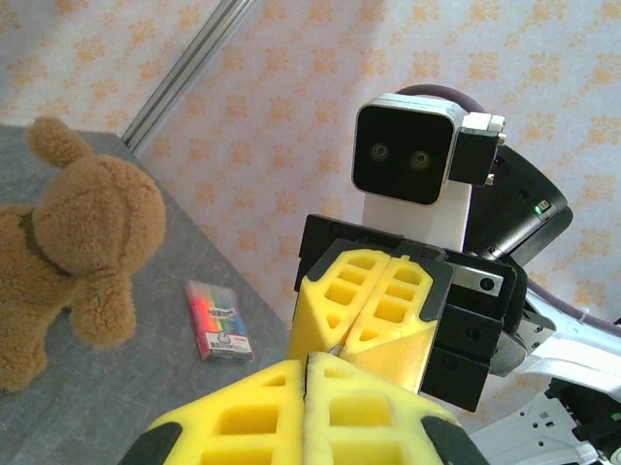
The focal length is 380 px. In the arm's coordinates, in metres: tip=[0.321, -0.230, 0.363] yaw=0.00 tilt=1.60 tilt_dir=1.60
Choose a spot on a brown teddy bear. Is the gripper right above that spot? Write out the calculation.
Brown teddy bear: pixel (82, 232)
Spot straight below the gripper: below the picture
Error right in the picture ≈ -0.099 m
Error up in the picture ≈ 0.217 m
Picture right, in the arm's axes = (cos(yaw), sin(yaw)) = (cos(0.00), sin(0.00)) = (1.000, 0.000)
Picture up, in the arm's axes = (-sin(yaw), cos(yaw)) = (0.000, 1.000)
Move = error right × picture right + error up × picture up = -0.099 × (1.000, 0.000) + 0.217 × (0.000, 1.000) = (-0.099, 0.217) m
Goal = tip + move = (0.321, -0.230) + (-0.099, 0.217) = (0.222, -0.013) m
Length of the move = √((-0.099)² + 0.217²) = 0.239 m
Lined up (within 0.02 m)? 0.239 ≥ 0.02, so no
